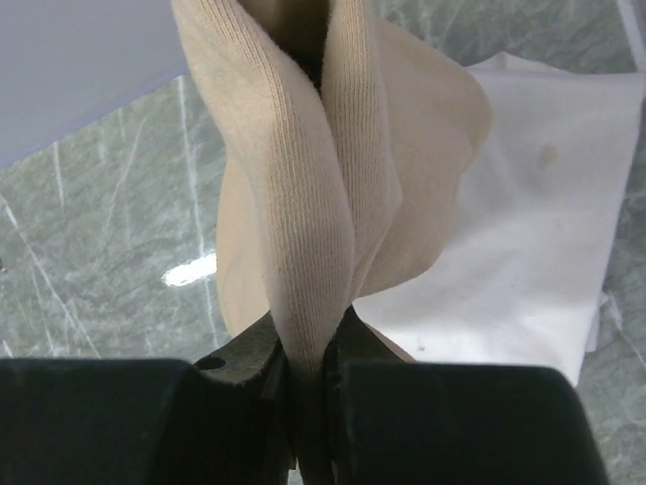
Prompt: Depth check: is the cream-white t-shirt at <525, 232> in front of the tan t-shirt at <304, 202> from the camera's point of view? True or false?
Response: False

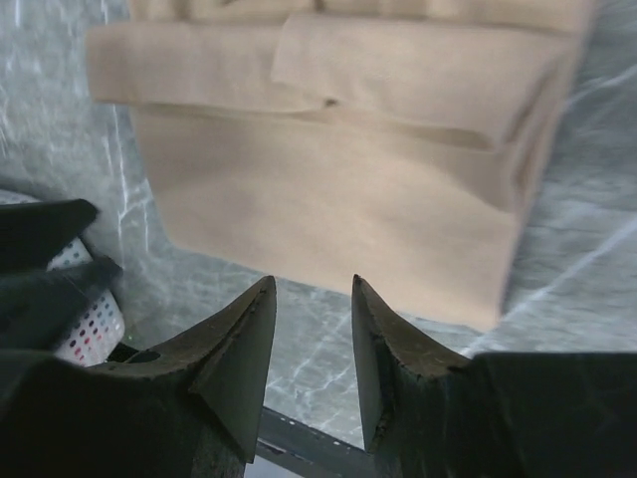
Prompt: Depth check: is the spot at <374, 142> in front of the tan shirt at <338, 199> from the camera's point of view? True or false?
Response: True

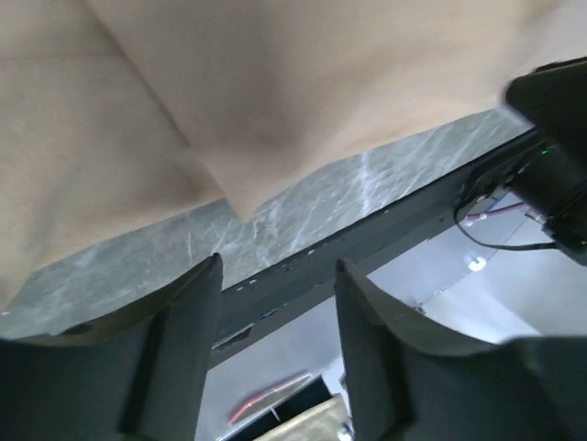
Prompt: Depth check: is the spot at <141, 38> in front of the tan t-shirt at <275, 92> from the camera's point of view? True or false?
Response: True

